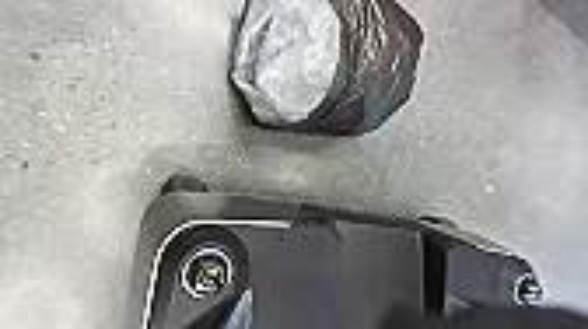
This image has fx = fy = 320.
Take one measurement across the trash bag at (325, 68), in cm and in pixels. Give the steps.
Physical size ≈ 32.9 cm
Edges: (232, 68), (414, 68)
Apparent size = 414 - 232 = 182 px
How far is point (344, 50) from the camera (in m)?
0.45
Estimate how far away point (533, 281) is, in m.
0.54
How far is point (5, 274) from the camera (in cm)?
53.3
